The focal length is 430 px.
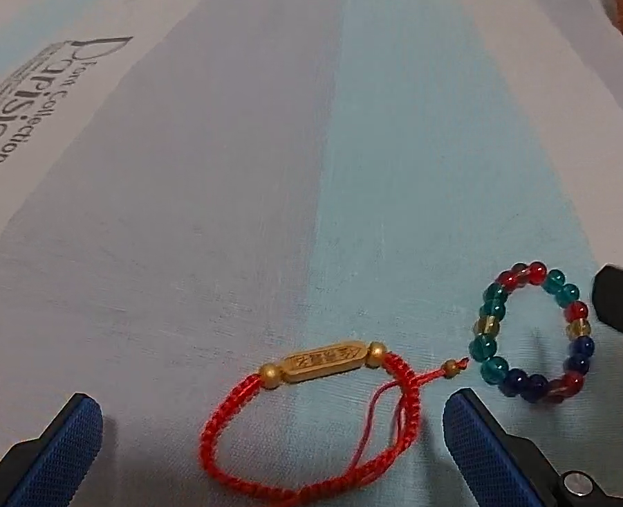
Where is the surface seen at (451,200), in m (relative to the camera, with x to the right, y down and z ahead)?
(0.071, -0.027, 0.205)

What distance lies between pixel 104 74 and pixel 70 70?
4.2 centimetres

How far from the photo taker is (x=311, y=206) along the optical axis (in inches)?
7.62

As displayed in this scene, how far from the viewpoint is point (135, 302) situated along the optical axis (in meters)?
0.154

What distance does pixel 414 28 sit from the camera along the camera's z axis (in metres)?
0.353

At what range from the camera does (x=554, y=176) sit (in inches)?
9.07

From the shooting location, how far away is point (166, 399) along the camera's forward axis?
0.131 m

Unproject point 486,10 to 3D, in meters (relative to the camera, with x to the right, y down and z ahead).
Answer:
(0.216, -0.293, 0.422)

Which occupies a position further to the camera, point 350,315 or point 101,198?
point 101,198

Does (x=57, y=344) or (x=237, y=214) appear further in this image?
(x=237, y=214)

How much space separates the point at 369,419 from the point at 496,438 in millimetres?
53

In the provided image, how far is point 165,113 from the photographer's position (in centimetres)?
23.9

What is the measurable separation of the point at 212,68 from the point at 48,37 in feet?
0.752

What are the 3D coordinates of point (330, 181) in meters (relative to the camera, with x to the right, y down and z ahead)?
(0.010, -0.035, 0.206)

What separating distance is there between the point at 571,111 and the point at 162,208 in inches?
12.66

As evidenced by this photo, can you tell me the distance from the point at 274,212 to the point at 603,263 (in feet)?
0.569

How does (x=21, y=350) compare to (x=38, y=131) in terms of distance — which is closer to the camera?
(x=21, y=350)

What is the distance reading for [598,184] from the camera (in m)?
0.232

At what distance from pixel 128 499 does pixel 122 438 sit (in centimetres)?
2.1

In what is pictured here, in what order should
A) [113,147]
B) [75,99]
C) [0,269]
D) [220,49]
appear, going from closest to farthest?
[0,269], [113,147], [75,99], [220,49]

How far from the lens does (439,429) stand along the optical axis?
0.132 meters

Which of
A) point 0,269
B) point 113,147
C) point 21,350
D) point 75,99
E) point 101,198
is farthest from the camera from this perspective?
point 75,99

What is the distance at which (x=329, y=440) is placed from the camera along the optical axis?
12.6cm
